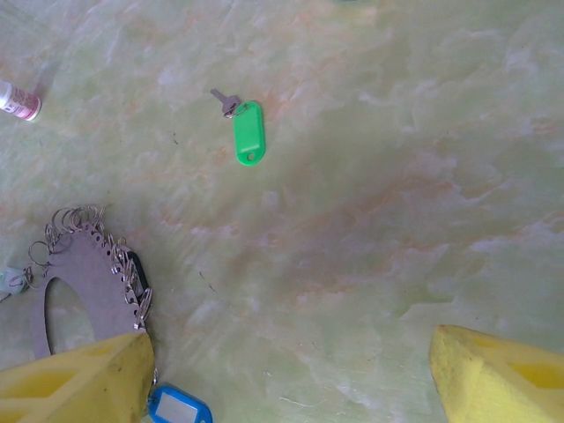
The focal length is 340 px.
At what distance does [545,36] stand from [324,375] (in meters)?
0.213

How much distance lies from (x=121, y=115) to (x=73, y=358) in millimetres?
287

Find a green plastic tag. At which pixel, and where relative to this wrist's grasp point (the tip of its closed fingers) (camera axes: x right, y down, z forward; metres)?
[247, 132], offset (-0.028, -0.092, 0.148)

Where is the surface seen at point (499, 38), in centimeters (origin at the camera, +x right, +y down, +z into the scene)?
(11.8, -9.6, 18.7)

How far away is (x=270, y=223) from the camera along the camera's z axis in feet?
0.725

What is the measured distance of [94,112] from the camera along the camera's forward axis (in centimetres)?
33.3

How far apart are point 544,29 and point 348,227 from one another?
0.146 m

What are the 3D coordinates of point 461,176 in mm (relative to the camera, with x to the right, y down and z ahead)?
(93, -19, 179)

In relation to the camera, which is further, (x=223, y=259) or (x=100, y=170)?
(x=100, y=170)

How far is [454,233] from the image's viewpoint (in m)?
0.174

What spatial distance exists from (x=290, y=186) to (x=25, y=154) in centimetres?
32.6

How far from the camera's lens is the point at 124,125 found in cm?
30.8

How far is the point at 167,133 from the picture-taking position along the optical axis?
0.281 m

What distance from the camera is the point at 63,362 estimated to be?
7.4 centimetres

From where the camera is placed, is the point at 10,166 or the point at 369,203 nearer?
the point at 369,203

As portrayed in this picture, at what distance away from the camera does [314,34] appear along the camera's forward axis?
241mm

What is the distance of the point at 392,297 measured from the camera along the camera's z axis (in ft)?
0.590
